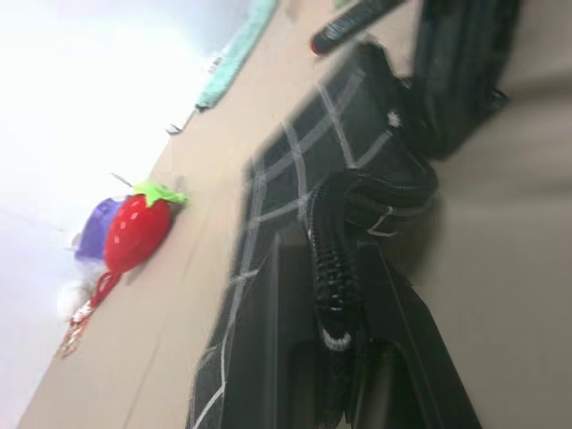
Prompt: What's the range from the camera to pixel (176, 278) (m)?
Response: 0.314 m

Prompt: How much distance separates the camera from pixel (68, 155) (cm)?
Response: 62.7 cm

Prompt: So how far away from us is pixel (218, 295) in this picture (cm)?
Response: 23.9 cm

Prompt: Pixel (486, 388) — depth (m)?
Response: 0.092 m

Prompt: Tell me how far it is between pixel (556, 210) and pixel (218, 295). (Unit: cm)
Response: 19.2 cm

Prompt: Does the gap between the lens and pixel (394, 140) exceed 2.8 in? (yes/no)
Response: yes

